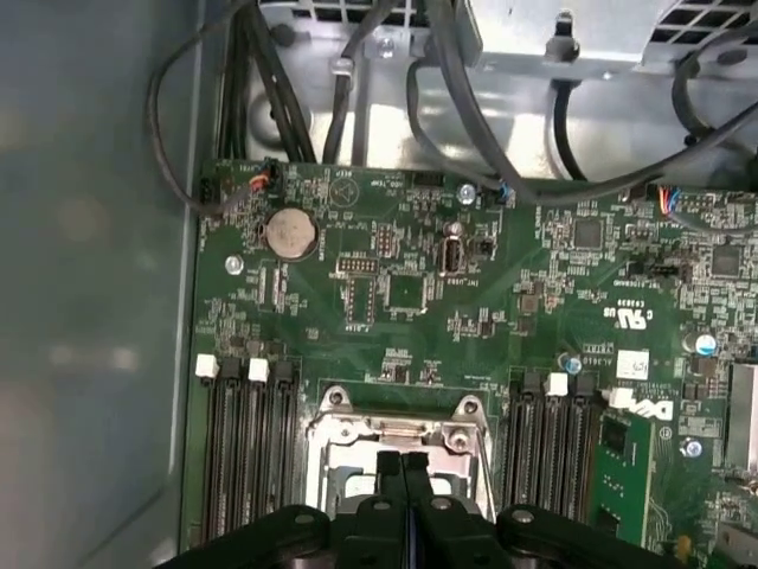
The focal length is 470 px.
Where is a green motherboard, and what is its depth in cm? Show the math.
Location: (415, 293)
Endpoints: (192, 353), (742, 374)
Size in pixels = sqrt((742 - 192)^2 + (374 - 353)^2) = 550 px
Physical size ≈ 22.7 cm
Distance from the camera = focal length * physical size / size in pixels = 470 * 22.7 / 550 = 19.4 cm
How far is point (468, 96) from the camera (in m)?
0.13
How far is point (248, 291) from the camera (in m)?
0.20
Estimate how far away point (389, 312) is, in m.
0.20
